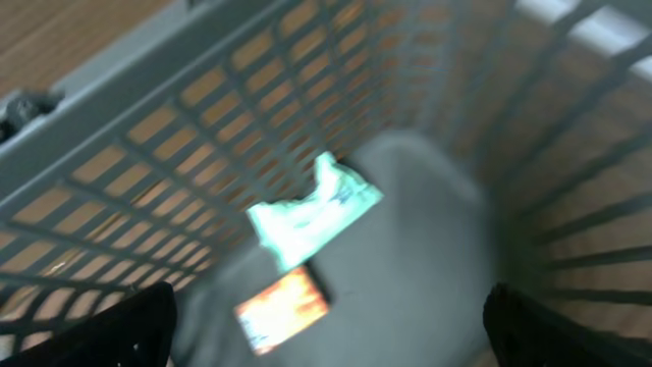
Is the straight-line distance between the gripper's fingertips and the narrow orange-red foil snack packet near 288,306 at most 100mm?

No

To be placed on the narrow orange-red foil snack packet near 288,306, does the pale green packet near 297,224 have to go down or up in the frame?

down

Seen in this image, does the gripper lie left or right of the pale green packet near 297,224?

right

